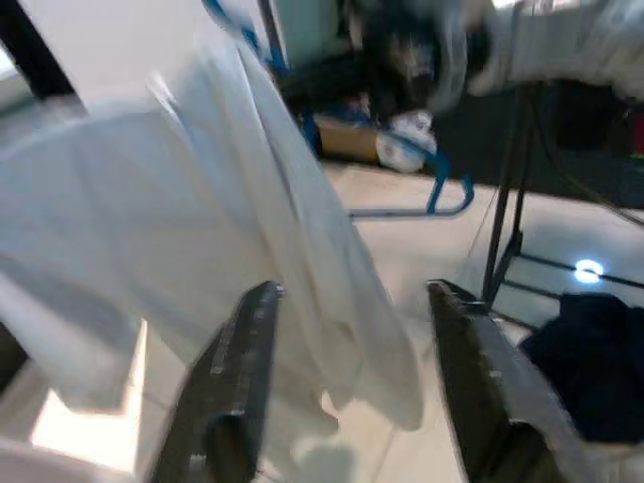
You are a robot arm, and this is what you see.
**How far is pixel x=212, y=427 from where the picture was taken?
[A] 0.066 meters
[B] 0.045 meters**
A

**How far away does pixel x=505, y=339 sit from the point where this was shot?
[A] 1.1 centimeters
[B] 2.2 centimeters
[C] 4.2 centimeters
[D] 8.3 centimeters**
D

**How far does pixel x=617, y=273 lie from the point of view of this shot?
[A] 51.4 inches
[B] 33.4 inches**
B

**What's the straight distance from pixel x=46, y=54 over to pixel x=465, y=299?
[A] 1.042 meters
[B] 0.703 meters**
A

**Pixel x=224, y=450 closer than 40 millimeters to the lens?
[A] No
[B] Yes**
A

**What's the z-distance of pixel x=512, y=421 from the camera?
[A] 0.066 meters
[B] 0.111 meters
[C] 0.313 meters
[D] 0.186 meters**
A

